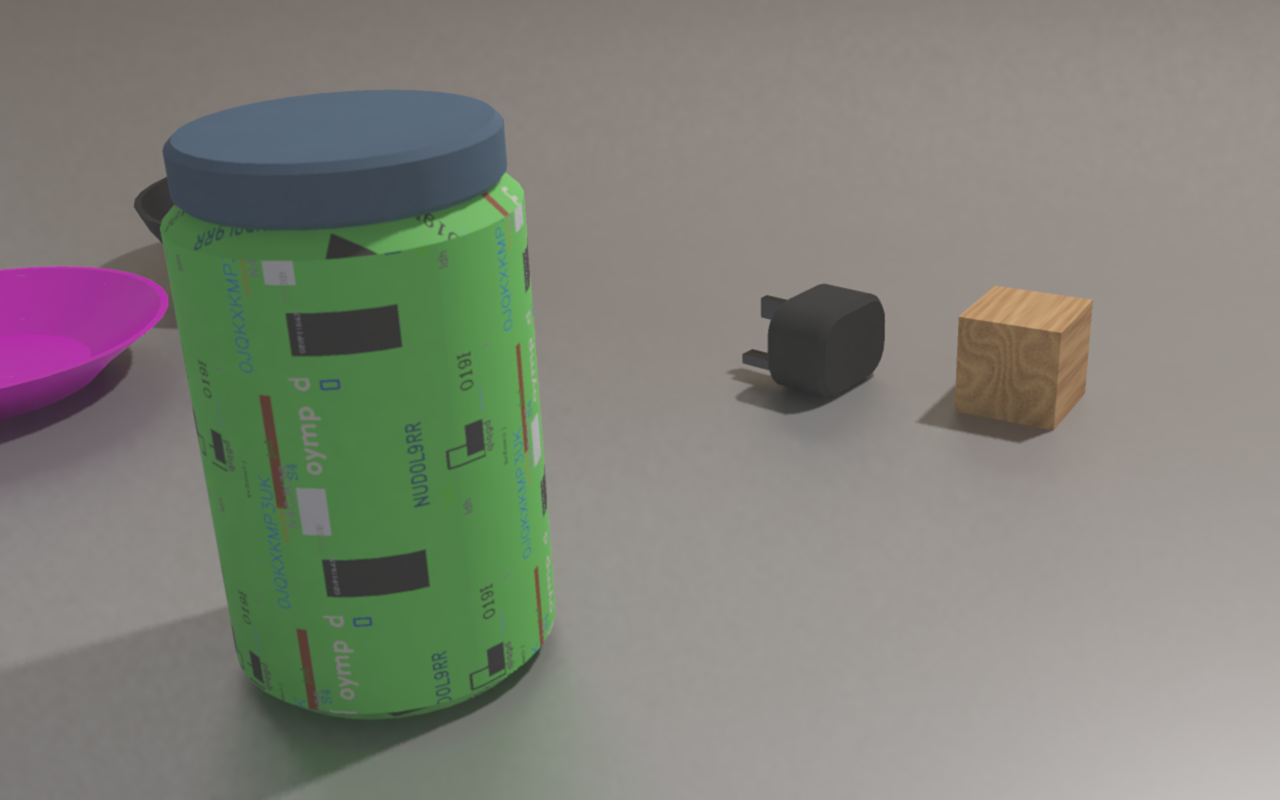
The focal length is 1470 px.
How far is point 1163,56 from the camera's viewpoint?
3.594 feet

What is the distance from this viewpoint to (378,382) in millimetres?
329

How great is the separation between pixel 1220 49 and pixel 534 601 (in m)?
0.922

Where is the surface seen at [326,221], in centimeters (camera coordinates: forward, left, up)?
(31.7, 6.7, 3.8)

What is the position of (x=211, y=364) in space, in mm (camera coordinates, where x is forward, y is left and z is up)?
(337, 98, 8)

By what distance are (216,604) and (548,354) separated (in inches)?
8.07

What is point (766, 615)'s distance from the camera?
408mm

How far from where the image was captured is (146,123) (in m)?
1.032

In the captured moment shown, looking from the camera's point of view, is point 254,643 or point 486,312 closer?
point 486,312

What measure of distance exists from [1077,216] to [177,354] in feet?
1.430

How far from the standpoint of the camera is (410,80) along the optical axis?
1.135 metres

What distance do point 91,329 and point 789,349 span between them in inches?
11.83

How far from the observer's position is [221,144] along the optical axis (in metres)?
0.333

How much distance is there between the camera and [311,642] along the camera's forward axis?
14.06 inches

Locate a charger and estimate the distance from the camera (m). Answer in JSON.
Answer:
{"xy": [821, 339], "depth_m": 0.526}

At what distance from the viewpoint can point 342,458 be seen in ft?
1.100

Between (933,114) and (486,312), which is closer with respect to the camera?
(486,312)

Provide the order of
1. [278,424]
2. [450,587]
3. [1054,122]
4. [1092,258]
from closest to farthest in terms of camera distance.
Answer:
[278,424]
[450,587]
[1092,258]
[1054,122]
